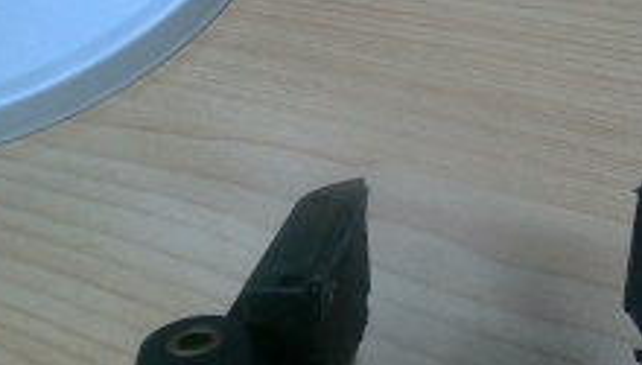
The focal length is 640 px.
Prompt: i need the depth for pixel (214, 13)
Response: about 21.7 centimeters

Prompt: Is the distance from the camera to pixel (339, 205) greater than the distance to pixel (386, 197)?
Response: no

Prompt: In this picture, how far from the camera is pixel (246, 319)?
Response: about 7.5 centimeters

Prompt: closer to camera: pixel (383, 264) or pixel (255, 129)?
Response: pixel (383, 264)

